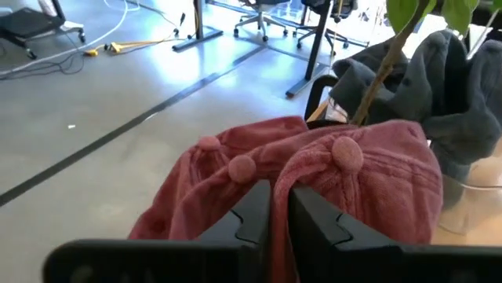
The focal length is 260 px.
Horizontally, the hat seen at (209, 154) is offset from the gripper to the left.
The axial distance from the jaws to the hat seen at (209, 154) is 0.064 m.
